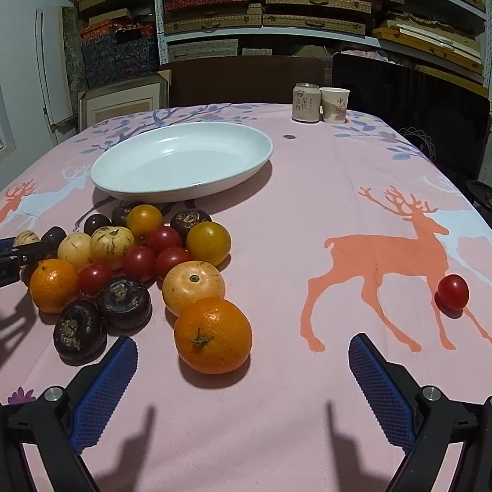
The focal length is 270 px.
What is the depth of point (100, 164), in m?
0.337
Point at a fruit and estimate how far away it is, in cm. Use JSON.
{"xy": [211, 332], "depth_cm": 13.8}
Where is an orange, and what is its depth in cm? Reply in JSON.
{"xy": [55, 278], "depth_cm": 17.5}
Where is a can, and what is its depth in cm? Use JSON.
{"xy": [307, 94], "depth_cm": 50.4}
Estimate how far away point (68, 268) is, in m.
0.189
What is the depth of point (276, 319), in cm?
18.8
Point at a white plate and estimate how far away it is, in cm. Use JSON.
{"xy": [184, 161], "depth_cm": 37.9}
